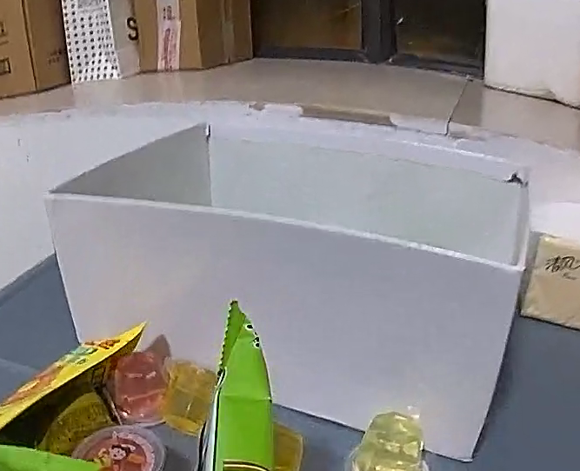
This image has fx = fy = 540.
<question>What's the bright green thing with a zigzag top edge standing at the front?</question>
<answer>It's a green snack-style packet with a crimped top seal.</answer>
<question>The white box at column 283, row 305 vs pixel column 190, row 89: is the first one nearer the camera?</question>
<answer>yep</answer>
<question>What's the depth to pixel column 403, row 184?</question>
<answer>around 0.434 metres</answer>
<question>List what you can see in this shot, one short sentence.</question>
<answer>An open white box, green and yellow packets, some small translucent jelly-like cups, a tissue-style pack and cardboard boxes in the background.</answer>
<question>Less than 0.4 metres from the camera: is that where pixel column 538, row 434 is?</question>
<answer>yep</answer>
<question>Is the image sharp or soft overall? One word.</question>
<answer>Soft</answer>
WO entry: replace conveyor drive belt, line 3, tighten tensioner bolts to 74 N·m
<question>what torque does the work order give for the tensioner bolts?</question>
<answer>74 N·m</answer>
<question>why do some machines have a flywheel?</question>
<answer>A flywheel stores rotational energy and smooths out changes in speed.</answer>
